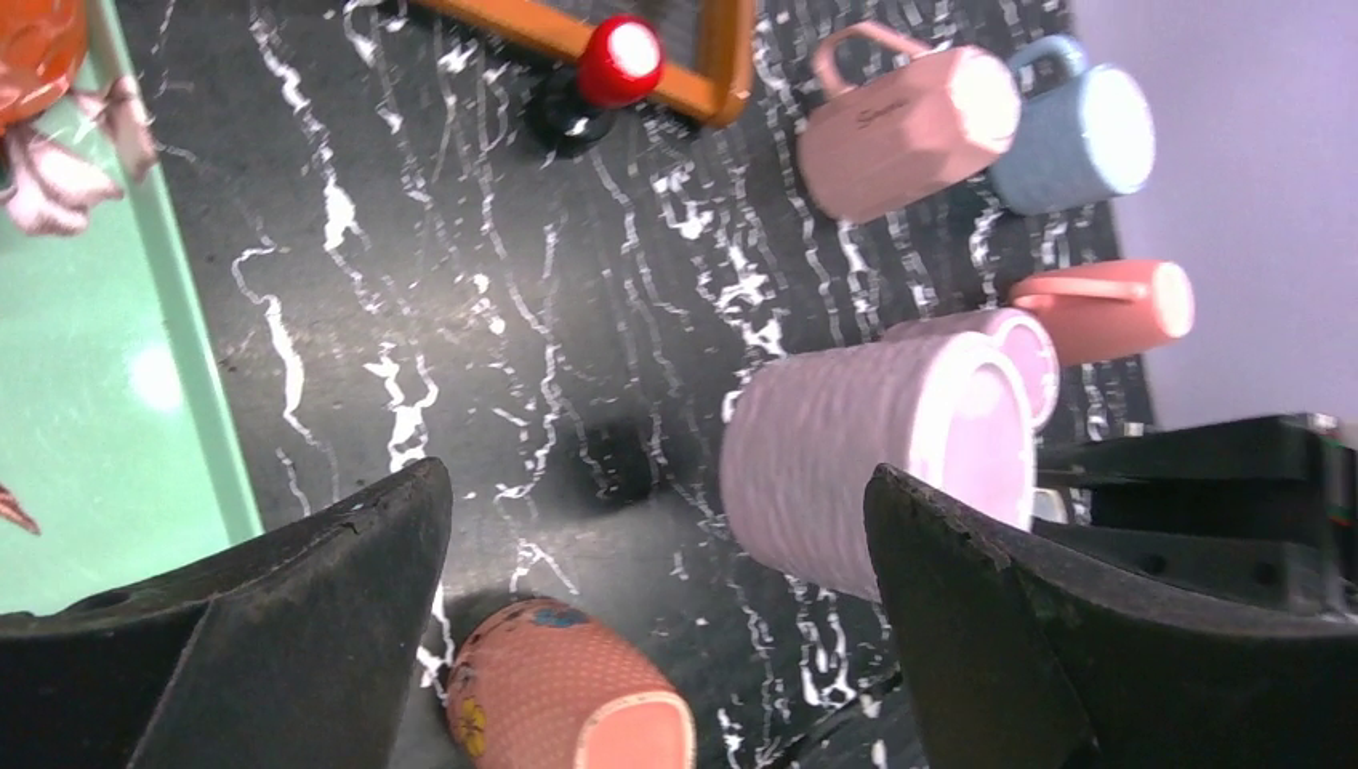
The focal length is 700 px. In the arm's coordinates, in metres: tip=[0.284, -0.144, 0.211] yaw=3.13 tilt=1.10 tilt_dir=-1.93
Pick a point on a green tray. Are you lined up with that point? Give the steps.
Green tray: at (125, 476)
Spot straight below the gripper: (419, 471)
Error right in the picture ≈ -0.106 m
Error up in the picture ≈ -0.002 m
Picture right, in the arm's axes = (cos(yaw), sin(yaw)) = (cos(3.13), sin(3.13)) = (-1.000, 0.012)
Picture up, in the arm's axes = (-sin(yaw), cos(yaw)) = (-0.012, -1.000)
Move = error right × picture right + error up × picture up = -0.106 × (-1.000, 0.012) + (-0.002) × (-0.012, -1.000) = (0.106, 0.001) m
New position = tip + move = (0.284, -0.144) + (0.106, 0.001) = (0.390, -0.143) m
Distance to move = √(0.106² + 0.001²) = 0.106 m
Lined up (within 0.02 m)? 0.106 ≥ 0.02, so no
